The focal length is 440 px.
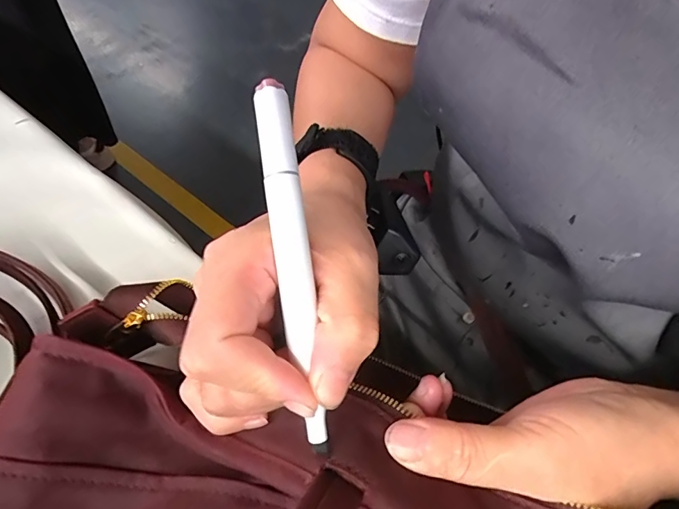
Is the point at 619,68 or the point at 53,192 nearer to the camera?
the point at 619,68

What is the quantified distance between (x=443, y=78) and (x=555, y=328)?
0.529 feet

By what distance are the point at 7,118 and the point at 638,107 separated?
0.381 m

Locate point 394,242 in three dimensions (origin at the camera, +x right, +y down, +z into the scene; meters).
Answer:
(0.033, -0.007, 0.267)

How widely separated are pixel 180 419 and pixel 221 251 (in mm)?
74

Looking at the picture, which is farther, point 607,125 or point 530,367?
point 530,367

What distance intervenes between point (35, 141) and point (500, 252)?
12.79 inches

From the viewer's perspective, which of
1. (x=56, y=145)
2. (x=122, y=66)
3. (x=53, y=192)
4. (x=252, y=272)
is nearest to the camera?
(x=252, y=272)

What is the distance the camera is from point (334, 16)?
0.327 metres

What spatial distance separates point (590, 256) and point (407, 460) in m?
0.108

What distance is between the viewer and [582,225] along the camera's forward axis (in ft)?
0.569

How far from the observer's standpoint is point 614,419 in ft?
0.525

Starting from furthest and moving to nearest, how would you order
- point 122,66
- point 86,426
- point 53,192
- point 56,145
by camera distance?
point 122,66, point 56,145, point 53,192, point 86,426

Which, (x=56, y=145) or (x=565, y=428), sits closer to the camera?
(x=565, y=428)

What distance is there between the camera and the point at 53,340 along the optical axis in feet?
0.574

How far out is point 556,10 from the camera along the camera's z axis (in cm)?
15.8

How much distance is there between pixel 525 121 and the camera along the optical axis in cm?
17.6

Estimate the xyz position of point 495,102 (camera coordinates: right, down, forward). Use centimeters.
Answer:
(6.6, -6.4, 18.6)

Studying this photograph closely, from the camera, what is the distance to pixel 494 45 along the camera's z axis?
179 millimetres

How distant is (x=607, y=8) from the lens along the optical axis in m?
0.151

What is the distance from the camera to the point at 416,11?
0.258 metres

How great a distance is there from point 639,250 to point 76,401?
0.736ft

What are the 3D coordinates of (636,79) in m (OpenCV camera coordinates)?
(0.103, -0.061, 0.153)
